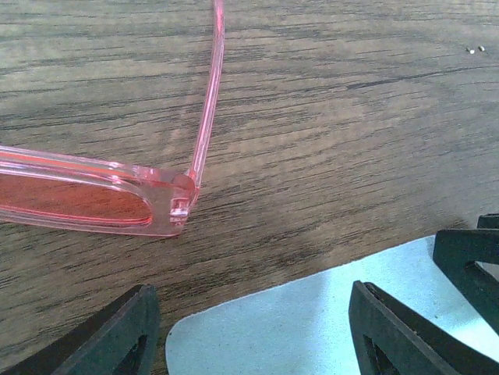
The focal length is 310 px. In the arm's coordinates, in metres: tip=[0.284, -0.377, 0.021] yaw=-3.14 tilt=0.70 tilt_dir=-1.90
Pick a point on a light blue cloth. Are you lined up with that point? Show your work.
Light blue cloth: at (312, 320)
Going straight down, the gripper lands at: (245, 296)
Error right in the image ~ 0.025 m
Error up in the image ~ -0.010 m
Image right, in the arm's axes = (cos(yaw), sin(yaw)) = (cos(-3.14), sin(-3.14)) = (-1.000, -0.002)
Image up, in the arm's axes = (-sin(yaw), cos(yaw)) = (0.002, -1.000)
Move = error right * image right + error up * image up = 0.025 * (-1.000, -0.002) + (-0.010) * (0.002, -1.000) = (-0.025, 0.010) m
New position = tip + move = (0.284, -0.377) + (-0.025, 0.010) = (0.259, -0.367) m
Length of the move = sqrt((-0.025)**2 + 0.010**2) = 0.027 m
Lined up (within 0.02 m)? 0.027 >= 0.02, so no
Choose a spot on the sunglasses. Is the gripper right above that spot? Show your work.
Sunglasses: at (74, 199)
Going straight down, the gripper lands at: (245, 296)
Error right in the image ~ -0.057 m
Error up in the image ~ 0.032 m
Image right, in the arm's axes = (cos(yaw), sin(yaw)) = (cos(-3.14), sin(-3.14)) = (-1.000, -0.002)
Image up, in the arm's axes = (-sin(yaw), cos(yaw)) = (0.002, -1.000)
Move = error right * image right + error up * image up = -0.057 * (-1.000, -0.002) + 0.032 * (0.002, -1.000) = (0.057, -0.032) m
New position = tip + move = (0.284, -0.377) + (0.057, -0.032) = (0.341, -0.409) m
Length of the move = sqrt(0.057**2 + (-0.032)**2) = 0.065 m
Lined up (within 0.02 m)? 0.065 >= 0.02, so no
